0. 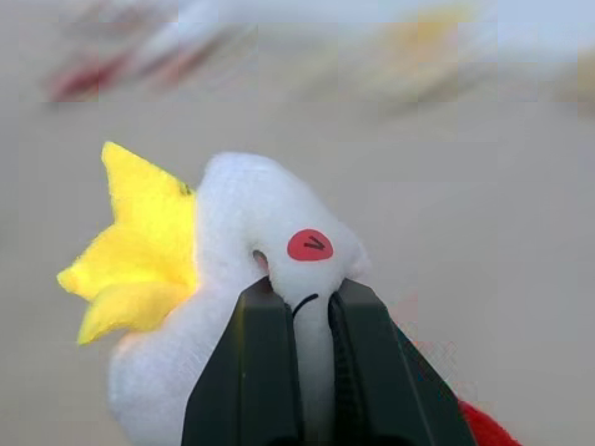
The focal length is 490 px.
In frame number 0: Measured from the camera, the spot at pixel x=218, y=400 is 6.2 cm away.
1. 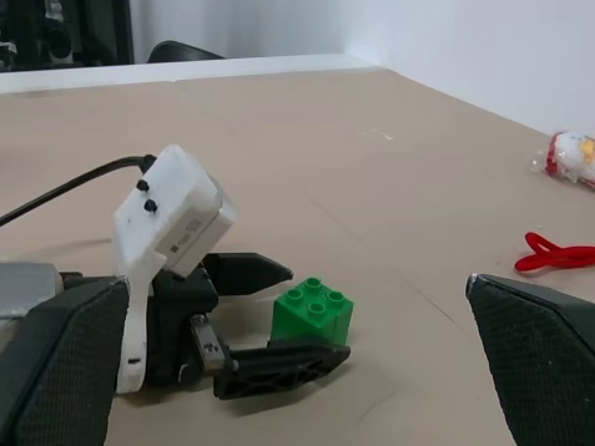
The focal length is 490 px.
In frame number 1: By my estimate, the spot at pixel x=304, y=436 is 23.0 cm from the camera.
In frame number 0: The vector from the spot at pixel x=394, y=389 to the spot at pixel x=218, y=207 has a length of 6.6 cm.
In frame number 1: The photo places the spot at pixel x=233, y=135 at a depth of 54.8 cm.
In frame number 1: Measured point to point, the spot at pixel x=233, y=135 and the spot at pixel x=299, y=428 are 37.7 cm apart.
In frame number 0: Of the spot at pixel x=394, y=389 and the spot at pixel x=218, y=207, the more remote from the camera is the spot at pixel x=218, y=207.
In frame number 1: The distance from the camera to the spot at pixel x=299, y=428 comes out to 23.4 cm.
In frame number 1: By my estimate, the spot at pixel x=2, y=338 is 17.9 cm from the camera.
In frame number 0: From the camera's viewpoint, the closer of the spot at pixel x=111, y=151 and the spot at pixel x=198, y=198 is the spot at pixel x=198, y=198.
